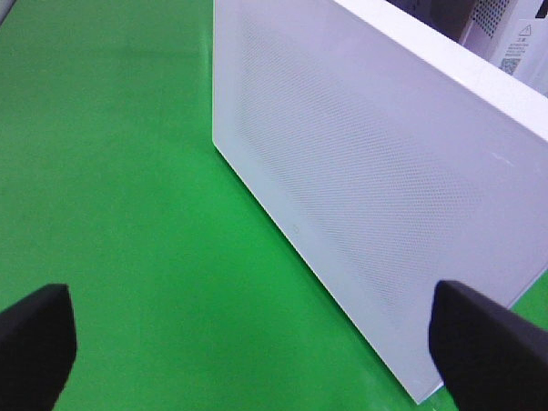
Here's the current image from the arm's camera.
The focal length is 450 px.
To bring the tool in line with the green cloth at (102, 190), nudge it left.
